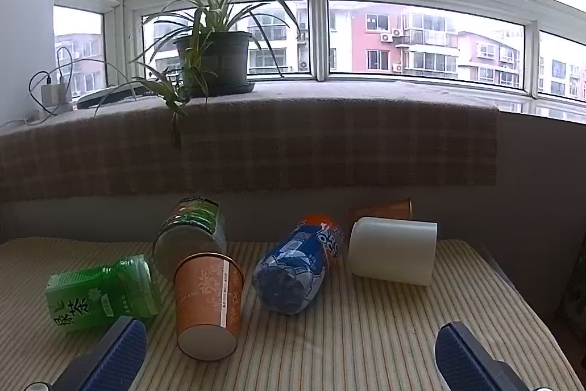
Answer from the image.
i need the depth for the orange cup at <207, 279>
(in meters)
0.305 m
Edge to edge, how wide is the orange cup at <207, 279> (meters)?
0.057 m
